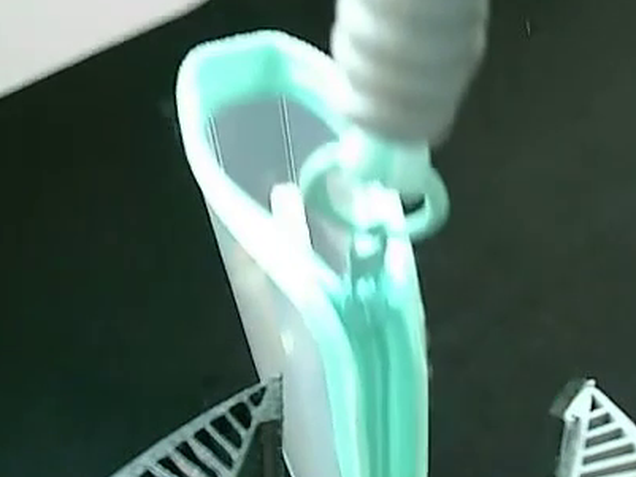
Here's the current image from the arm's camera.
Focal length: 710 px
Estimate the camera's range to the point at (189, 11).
From the viewpoint of this photo, the point at (189, 11) is 0.566 metres away.
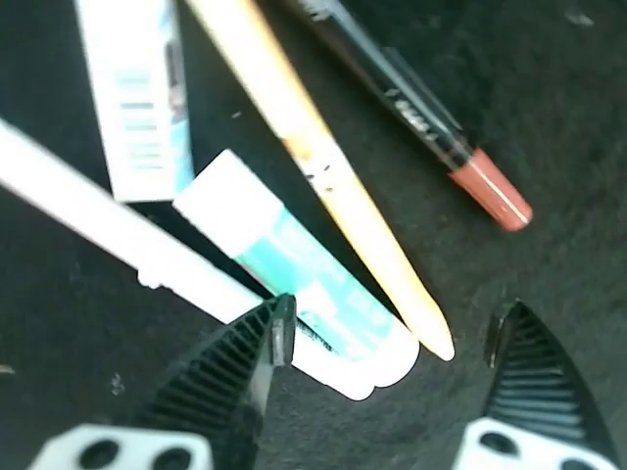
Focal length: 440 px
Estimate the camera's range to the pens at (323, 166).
From the viewpoint of this photo, the pens at (323, 166) is 0.114 metres away.
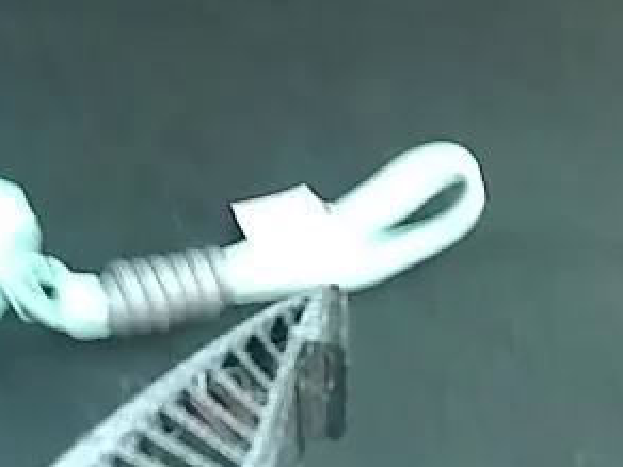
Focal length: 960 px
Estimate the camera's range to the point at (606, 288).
From the viewpoint of this photo, the point at (606, 288) is 0.338 metres away.
